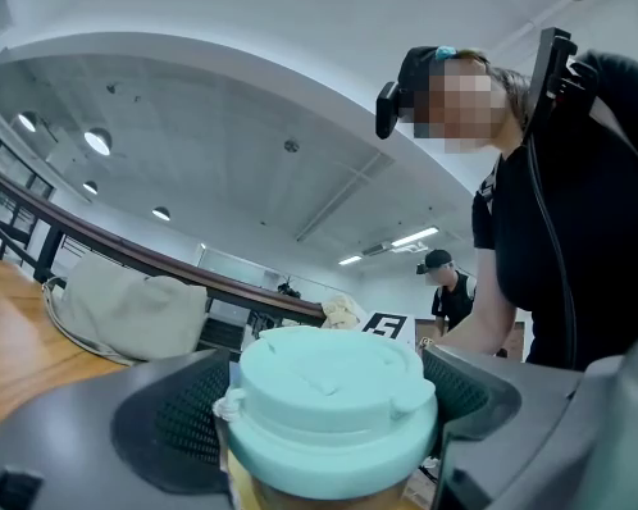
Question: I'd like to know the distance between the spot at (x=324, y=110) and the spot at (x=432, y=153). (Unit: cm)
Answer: 79.8 cm

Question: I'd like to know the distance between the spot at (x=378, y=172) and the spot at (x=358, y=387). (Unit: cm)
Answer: 315.5 cm

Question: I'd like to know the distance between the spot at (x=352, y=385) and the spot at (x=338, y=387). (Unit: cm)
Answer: 0.6 cm

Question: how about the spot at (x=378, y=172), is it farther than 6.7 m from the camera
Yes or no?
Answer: no

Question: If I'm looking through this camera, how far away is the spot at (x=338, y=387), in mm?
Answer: 66 mm

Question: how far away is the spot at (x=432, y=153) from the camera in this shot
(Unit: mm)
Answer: 1149 mm

